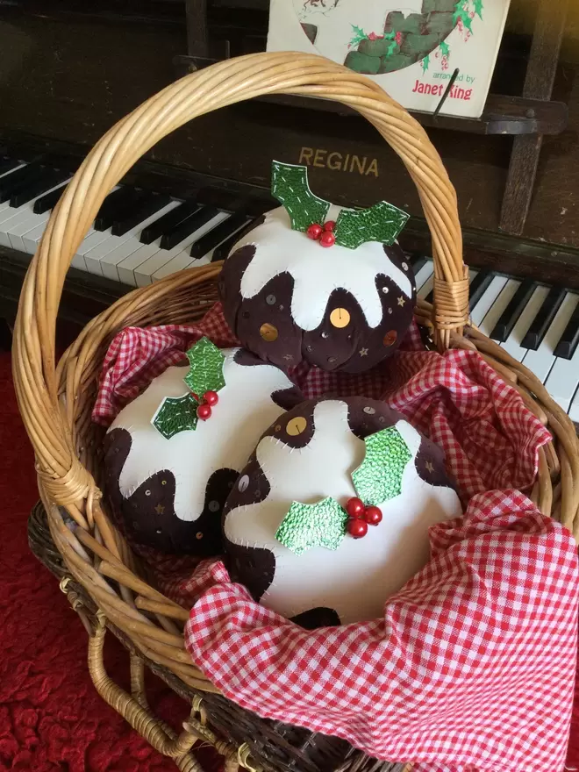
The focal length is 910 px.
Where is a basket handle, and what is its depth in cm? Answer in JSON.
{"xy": [137, 144], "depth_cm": 60.9}
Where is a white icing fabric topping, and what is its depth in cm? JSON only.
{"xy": [354, 558], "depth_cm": 63.6}
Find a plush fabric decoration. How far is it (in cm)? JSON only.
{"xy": [324, 504], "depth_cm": 63.3}
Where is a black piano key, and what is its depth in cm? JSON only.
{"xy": [513, 310], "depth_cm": 91.9}
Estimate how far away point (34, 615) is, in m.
0.89
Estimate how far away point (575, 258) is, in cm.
92.0
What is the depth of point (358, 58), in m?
0.89
